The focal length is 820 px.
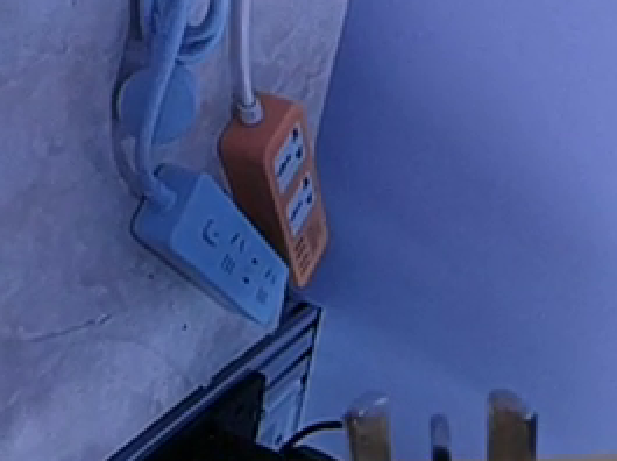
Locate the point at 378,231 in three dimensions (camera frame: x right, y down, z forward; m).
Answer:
(0.059, 0.001, 0.699)

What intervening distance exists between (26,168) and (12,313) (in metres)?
0.06

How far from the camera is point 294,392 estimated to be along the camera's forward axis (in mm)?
741

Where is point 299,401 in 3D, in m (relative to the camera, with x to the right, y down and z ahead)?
(-0.010, 0.159, 0.759)

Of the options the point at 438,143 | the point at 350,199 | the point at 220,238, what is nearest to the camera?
the point at 220,238

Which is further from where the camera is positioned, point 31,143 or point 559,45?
point 559,45

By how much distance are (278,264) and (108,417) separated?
0.16 m

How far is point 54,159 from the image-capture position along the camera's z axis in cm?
34.7

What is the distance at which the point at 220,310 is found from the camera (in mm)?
558

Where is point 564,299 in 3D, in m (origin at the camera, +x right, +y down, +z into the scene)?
(0.207, 0.054, 0.643)

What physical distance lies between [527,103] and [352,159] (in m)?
0.15

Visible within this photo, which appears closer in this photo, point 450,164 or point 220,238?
point 220,238

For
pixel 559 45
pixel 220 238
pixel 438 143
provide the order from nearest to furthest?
pixel 220 238 < pixel 559 45 < pixel 438 143

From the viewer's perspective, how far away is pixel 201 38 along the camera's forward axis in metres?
0.37

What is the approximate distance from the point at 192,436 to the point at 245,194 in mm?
173

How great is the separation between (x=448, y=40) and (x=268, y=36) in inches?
7.67

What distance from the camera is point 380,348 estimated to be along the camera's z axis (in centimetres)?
72.2

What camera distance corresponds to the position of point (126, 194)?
40.8 centimetres

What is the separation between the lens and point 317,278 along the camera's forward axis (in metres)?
0.73

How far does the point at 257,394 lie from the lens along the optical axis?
25.29 inches

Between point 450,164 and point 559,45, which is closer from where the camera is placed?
point 559,45

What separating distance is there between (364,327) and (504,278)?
0.14 m

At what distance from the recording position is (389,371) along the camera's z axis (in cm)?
72.4
